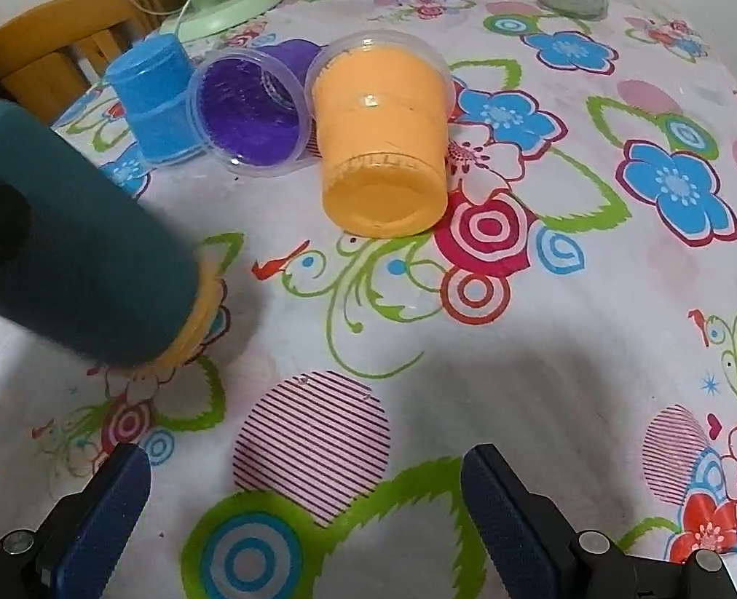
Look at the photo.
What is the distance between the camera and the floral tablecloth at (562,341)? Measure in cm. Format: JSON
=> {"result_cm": 16.7}
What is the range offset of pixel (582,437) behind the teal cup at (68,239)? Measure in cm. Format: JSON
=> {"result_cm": 3.9}
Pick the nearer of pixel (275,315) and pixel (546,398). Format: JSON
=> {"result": "pixel (546,398)"}
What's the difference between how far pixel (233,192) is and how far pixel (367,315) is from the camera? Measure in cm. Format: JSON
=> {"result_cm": 6.2}
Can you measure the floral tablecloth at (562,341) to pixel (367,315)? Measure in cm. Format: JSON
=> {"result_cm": 8.1}
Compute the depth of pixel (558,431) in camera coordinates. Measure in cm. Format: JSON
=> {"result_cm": 14.7}
